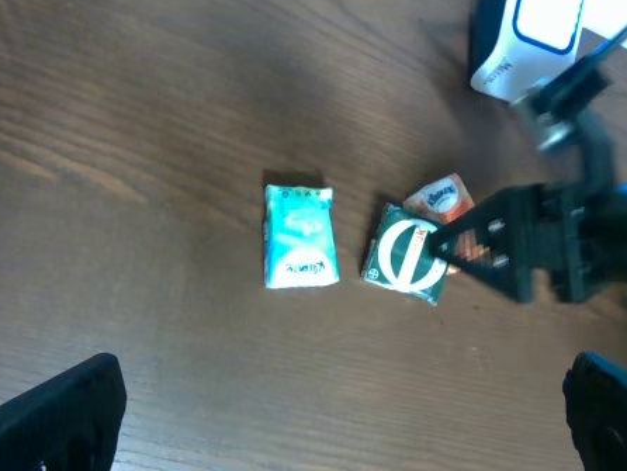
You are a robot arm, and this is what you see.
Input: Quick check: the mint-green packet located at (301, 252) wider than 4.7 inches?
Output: no
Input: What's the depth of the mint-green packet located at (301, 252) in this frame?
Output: 33.3 centimeters from the camera.
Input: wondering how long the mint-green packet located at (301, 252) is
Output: 7.3 centimeters end to end.
